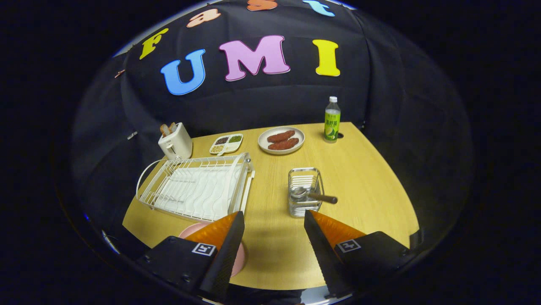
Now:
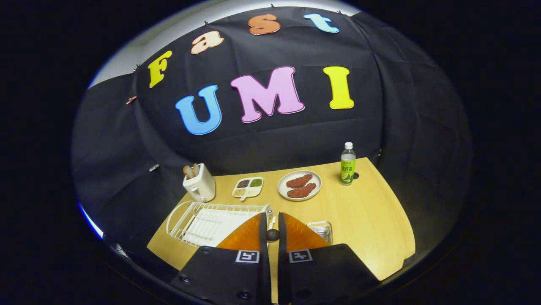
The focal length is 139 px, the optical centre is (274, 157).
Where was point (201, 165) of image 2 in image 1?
[179, 124]
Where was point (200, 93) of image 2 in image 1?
[187, 57]
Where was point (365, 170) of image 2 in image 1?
[350, 132]
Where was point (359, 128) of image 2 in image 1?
[344, 96]
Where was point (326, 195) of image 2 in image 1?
[309, 150]
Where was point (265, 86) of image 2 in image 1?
[253, 49]
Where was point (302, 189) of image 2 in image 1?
[284, 143]
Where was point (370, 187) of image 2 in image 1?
[356, 147]
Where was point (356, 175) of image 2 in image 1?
[341, 135]
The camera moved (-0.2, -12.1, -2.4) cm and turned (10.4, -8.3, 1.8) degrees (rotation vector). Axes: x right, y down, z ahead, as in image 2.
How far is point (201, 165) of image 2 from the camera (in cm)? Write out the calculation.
Match in image 1: (179, 124)
Lens distortion: too large to triangulate
Depth by eye ≈ 71.8 cm
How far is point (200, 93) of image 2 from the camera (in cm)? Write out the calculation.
Match in image 1: (187, 57)
Lens distortion: too large to triangulate
Depth by eye ≈ 64.8 cm
